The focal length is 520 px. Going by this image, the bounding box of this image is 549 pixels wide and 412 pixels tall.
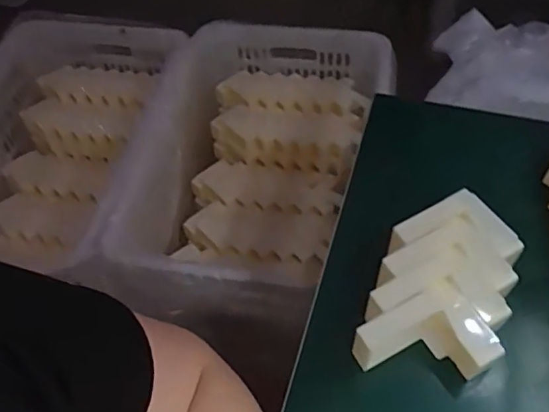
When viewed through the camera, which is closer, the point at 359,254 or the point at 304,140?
the point at 359,254

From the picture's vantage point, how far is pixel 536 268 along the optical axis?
0.508 metres

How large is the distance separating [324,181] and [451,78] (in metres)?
0.308

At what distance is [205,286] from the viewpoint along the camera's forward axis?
2.227ft

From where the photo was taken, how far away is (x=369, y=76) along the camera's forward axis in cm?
99.9

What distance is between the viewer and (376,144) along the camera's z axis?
2.188 feet

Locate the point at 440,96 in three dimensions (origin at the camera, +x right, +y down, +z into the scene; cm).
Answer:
(22.3, -14.8, 69.9)

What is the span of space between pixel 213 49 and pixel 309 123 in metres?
0.235

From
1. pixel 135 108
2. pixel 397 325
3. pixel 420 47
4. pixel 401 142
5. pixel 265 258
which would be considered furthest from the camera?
pixel 420 47

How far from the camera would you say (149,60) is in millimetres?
1034

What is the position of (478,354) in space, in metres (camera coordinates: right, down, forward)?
(0.161, 0.117, 0.411)

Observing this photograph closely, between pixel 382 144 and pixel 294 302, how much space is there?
23.1 cm

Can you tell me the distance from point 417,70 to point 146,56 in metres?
1.224

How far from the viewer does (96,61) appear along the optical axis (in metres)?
1.065

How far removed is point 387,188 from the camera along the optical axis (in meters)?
0.686

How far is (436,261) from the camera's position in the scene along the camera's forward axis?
0.442 m

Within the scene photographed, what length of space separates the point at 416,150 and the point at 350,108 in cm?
32.6

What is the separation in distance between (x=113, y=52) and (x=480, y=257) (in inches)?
33.56

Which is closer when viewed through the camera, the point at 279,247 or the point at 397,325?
the point at 397,325

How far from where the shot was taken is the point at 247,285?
67.3 centimetres

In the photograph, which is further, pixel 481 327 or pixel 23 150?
pixel 23 150

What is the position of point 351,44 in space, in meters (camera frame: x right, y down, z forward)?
(0.144, -0.301, 0.973)

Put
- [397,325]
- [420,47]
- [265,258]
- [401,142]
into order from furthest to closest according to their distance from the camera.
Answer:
[420,47] > [265,258] > [401,142] > [397,325]
